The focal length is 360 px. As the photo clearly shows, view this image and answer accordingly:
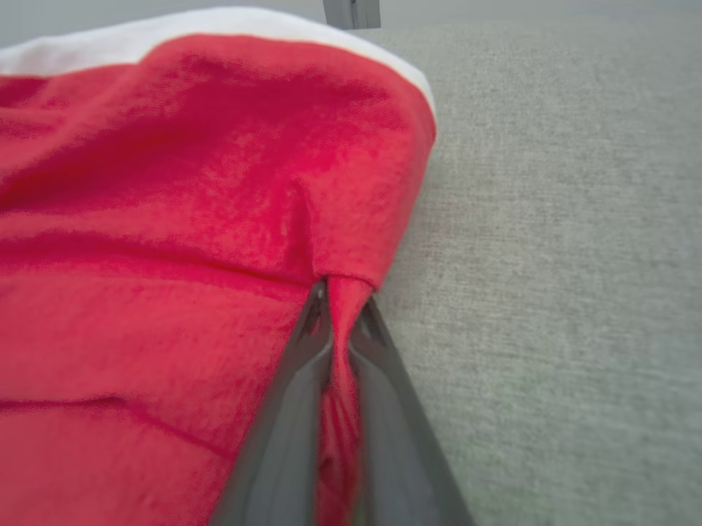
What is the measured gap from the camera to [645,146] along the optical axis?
0.124 m

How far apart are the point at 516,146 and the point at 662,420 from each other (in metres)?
0.091

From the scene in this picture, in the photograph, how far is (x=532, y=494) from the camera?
74 millimetres

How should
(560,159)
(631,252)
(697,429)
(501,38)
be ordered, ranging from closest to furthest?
1. (697,429)
2. (631,252)
3. (560,159)
4. (501,38)

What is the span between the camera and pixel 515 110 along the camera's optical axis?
14.3 centimetres

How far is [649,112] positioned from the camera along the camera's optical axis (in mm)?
136

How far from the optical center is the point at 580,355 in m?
0.088

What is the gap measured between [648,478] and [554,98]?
131 millimetres

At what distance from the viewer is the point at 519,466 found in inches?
3.02

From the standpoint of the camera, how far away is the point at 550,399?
0.083m

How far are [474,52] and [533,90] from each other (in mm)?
46

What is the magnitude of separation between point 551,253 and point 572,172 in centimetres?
3.5

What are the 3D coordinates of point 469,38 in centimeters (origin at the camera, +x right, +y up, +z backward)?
(6.4, 12.0, -19.5)

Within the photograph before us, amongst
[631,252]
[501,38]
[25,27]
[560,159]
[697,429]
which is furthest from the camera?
[25,27]

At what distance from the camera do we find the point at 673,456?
7.5 cm

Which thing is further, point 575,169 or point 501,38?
point 501,38

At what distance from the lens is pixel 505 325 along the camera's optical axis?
0.094 m

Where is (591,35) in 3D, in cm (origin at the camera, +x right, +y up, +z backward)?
(11.8, 11.1, -17.9)

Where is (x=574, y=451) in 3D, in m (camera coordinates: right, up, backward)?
(0.047, -0.039, -0.077)

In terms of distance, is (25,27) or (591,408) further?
(25,27)

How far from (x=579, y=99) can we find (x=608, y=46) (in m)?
0.055

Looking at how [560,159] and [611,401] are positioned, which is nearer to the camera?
[611,401]

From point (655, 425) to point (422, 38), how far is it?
204 mm
